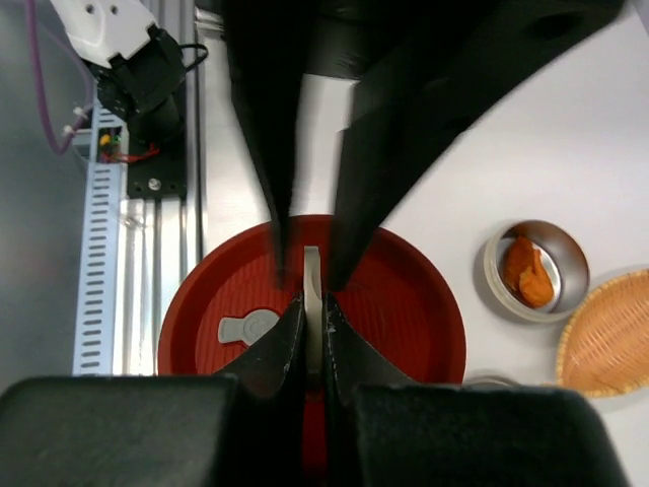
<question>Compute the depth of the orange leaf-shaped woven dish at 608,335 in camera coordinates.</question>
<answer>0.452 m</answer>
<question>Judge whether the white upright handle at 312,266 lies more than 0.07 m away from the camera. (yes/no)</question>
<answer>yes</answer>
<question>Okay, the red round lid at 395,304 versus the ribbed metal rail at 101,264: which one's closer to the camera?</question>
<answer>the red round lid</answer>
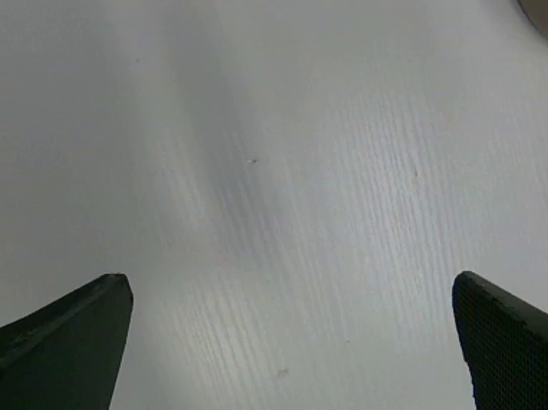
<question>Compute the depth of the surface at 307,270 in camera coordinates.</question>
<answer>0.279 m</answer>
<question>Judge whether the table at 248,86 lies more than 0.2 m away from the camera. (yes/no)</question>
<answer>yes</answer>
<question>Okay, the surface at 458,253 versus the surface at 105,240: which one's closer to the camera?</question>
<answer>the surface at 105,240</answer>
